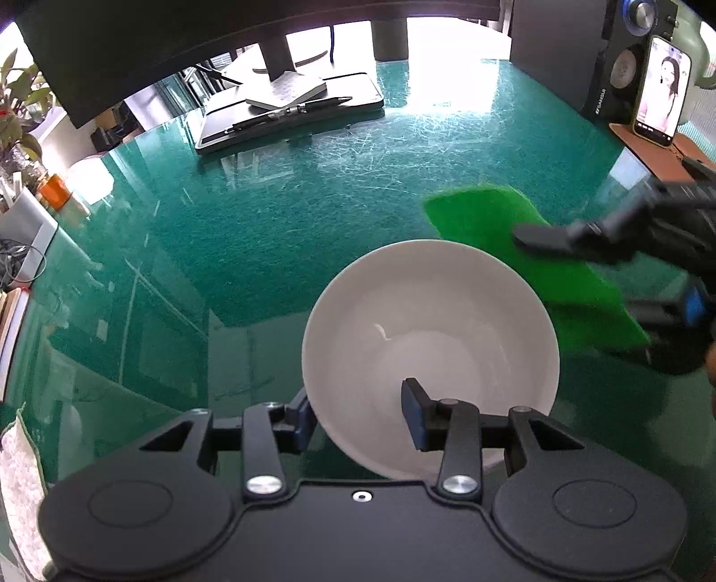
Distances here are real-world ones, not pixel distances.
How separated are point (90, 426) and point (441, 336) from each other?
25.7 cm

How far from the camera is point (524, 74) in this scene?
0.373 m

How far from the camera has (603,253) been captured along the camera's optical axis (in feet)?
0.356

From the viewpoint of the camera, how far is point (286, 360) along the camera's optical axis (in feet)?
0.631

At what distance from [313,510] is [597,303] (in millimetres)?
140

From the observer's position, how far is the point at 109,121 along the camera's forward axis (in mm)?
1180

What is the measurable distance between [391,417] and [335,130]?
0.291m

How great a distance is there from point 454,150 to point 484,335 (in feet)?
0.686

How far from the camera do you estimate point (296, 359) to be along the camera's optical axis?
7.54 inches

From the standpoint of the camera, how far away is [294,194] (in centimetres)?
26.2

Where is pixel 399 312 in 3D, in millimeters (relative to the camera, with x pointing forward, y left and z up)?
(143, -15, -1)

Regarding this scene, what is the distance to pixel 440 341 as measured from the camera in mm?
143

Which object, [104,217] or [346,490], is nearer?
[346,490]

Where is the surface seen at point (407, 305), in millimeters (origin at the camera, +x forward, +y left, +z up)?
(143, -19, 2)

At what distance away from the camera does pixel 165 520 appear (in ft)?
0.145

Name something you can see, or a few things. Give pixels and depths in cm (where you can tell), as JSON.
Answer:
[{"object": "speaker", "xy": [626, 67]}, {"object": "orange pot", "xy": [53, 193]}, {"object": "monitor", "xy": [179, 40]}, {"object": "white bowl", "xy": [429, 331], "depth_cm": 14.4}, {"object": "green cloth", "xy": [501, 223], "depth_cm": 15.0}, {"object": "pen", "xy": [308, 106], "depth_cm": 30.7}]

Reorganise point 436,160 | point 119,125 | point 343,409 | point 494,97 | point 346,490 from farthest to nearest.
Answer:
point 119,125, point 494,97, point 436,160, point 343,409, point 346,490
